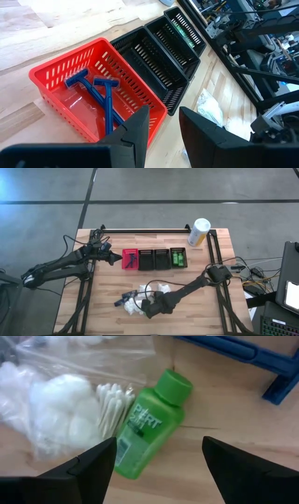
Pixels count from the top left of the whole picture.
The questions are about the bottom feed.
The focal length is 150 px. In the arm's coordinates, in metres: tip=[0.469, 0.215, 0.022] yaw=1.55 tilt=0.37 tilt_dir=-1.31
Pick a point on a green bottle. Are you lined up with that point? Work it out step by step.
Green bottle: pixel (149, 427)
Spot straight below the gripper: (164, 444)
Error right in the picture ≈ -0.011 m
Error up in the picture ≈ 0.013 m
Picture right, in the arm's axes = (cos(yaw), sin(yaw)) = (cos(1.55), sin(1.55)) = (0.021, 1.000)
Picture up, in the arm's axes = (-sin(yaw), cos(yaw)) = (-1.000, 0.021)
Move = error right × picture right + error up × picture up = -0.011 × (0.021, 1.000) + 0.013 × (-1.000, 0.021) = (-0.013, -0.011) m
Target = tip + move = (0.469, 0.215) + (-0.013, -0.011) = (0.456, 0.204) m
Length of the move = √((-0.013)² + (-0.011)²) = 0.017 m
Lined up (within 0.02 m)? 0.017 < 0.02, so yes
